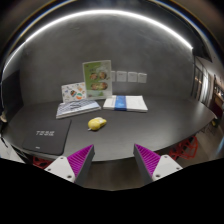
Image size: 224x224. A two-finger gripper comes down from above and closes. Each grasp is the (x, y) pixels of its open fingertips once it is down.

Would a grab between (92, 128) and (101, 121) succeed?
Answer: No

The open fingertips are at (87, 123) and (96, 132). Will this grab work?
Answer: Yes

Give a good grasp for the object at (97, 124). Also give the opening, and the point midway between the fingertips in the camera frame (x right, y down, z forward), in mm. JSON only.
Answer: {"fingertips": [[86, 125], [101, 128]], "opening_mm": 77, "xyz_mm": [-88, 75, 413]}

